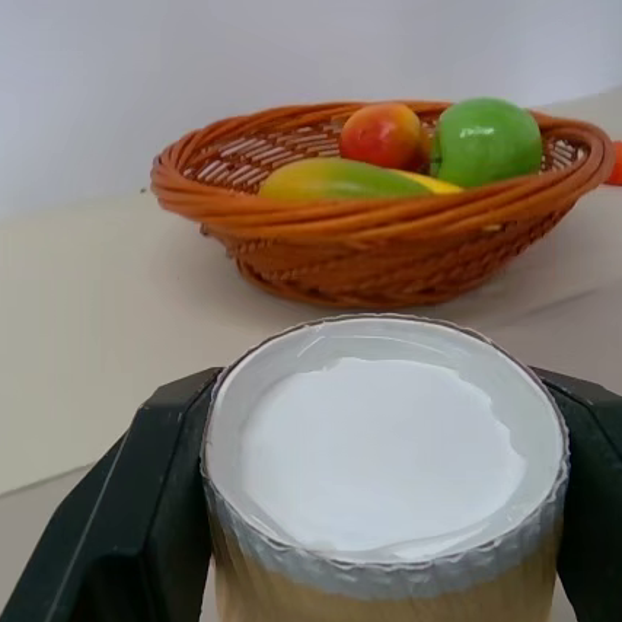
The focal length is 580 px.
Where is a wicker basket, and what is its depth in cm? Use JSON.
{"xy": [378, 217], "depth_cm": 25.3}
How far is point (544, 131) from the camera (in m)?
0.407
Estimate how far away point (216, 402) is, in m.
0.084
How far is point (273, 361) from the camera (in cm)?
9.3
